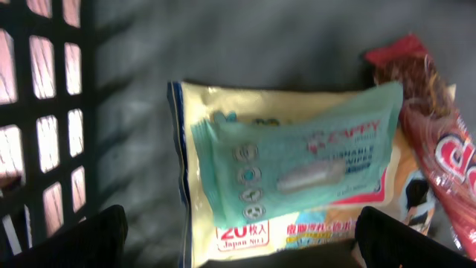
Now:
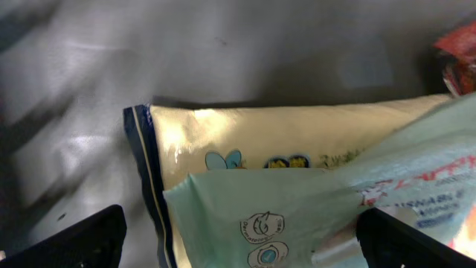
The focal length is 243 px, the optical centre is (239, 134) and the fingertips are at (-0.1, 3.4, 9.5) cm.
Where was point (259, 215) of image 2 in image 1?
[243, 144]
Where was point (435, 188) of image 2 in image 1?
[355, 143]
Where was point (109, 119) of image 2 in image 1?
[153, 92]
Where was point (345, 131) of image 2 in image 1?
[303, 106]
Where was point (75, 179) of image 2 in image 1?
[127, 130]
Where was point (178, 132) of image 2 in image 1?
[198, 99]
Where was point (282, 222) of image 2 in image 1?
[257, 152]
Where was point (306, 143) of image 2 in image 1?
[278, 111]
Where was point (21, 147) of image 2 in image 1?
[99, 105]
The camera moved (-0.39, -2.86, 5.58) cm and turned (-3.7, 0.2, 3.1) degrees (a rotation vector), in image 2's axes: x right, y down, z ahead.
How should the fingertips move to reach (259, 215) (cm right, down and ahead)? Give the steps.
Same point in image 1: (243, 144)
Lens distortion: small
Without the rotation = (243, 144) rotated by (3.7, -0.2, -3.1) degrees = (242, 128)
Parallax in y = 128 − 215 = -87 px
Pixels from centre = 128 − 134 = -6 px
Depth = (focal length × move down − pixels from centre × move ahead) ÷ parallax = (243 × (-2.86) − (-6) × 5.58) ÷ (-87) = (-694.98 − (-33.48)) ÷ (-87) = -661.5 ÷ (-87) = 7.6 cm
Right of the camera = (x − centre x) × depth ÷ focal length = (259 − 239) × 7.6 ÷ 243 = 0.6 cm
Down from the camera = (y − centre y) × depth ÷ focal length = (215 − 134) × 7.6 ÷ 243 = 2.5 cm
From the fingertips = (right, down, depth) − fingertips = (0.6, 2.5, 7.6) − (-0.1, 3.4, 9.5) = (0.7, -0.9, -1.9) cm
Would the fingertips close on that exact spot? maybe
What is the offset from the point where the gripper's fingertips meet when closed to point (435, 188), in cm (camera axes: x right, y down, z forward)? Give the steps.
Same point in image 1: (355, 143)
Lens distortion: small
Without the rotation = (355, 143) rotated by (3.7, -0.2, -3.1) degrees = (354, 121)
Parallax in x = 354 − 435 = -81 px
Pixels from centre = 354 − 239 = 115 px
Depth = (focal length × move right − pixels from centre × move ahead) ÷ parallax = (243 × (-0.39) − 115 × 5.58) ÷ (-81) = (-94.77 − 641.7) ÷ (-81) = -736.47 ÷ (-81) = 9.1 cm
Right of the camera ≈ 7.5 cm
Down from the camera ≈ 2.1 cm
From the fingertips = (right, down, depth) − fingertips = (7.5, 2.1, 9.1) − (-0.1, 3.4, 9.5) = (7.6, -1.3, -0.4) cm
Would the fingertips close on that exact spot? no
